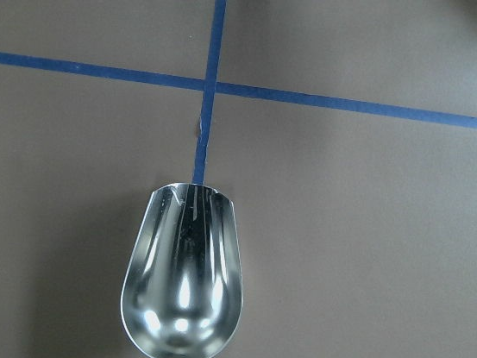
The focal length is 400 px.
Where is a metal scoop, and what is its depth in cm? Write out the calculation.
Location: (181, 297)
Endpoints: (122, 298), (241, 298)
Size in pixels = 241 - 122 = 119 px
Physical size ≈ 9.7 cm
Depth = focal length × physical size / size in pixels = 400 × 9.7 / 119 = 32.6 cm
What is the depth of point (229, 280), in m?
0.333
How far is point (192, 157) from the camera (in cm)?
35.8
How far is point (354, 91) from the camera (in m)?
0.366
